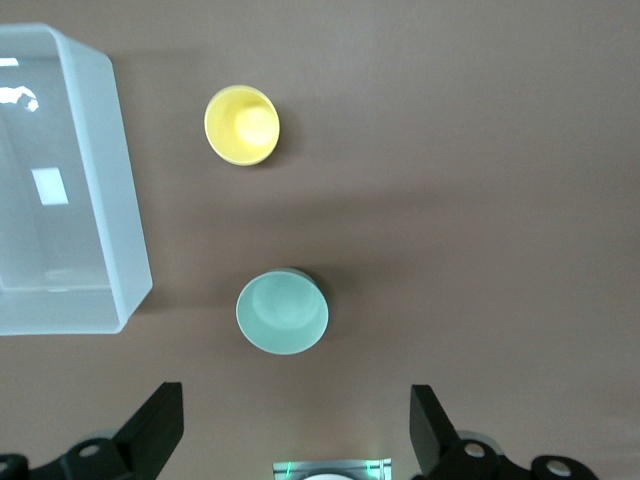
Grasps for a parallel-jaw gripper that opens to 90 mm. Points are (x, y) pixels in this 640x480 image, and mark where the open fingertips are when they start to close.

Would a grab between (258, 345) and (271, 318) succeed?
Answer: Yes

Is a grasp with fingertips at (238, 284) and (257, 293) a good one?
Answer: Yes

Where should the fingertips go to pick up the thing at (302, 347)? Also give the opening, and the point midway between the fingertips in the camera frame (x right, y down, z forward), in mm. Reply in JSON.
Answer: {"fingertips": [[233, 292], [257, 298]], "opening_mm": 34, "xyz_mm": [-107, 71, 537]}

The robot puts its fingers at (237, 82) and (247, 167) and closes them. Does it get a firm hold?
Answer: Yes

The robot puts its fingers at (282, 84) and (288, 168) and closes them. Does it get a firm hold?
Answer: No

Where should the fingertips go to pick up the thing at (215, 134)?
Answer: [[232, 83], [251, 167]]

